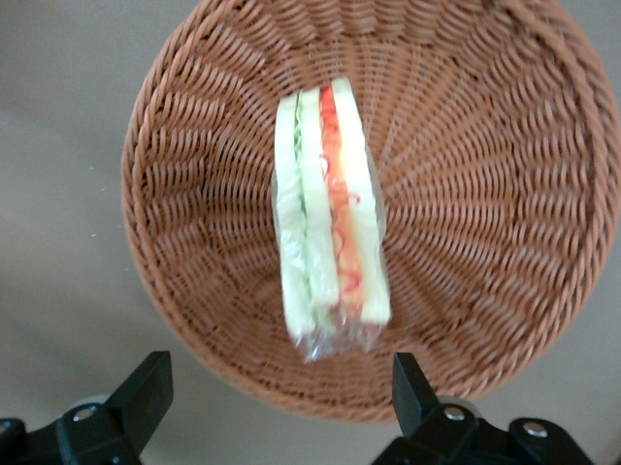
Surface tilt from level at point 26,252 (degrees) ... 0
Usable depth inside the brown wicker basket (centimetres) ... 4.5
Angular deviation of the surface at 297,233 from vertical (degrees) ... 47
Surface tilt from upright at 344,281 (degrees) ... 53
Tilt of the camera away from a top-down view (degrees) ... 15
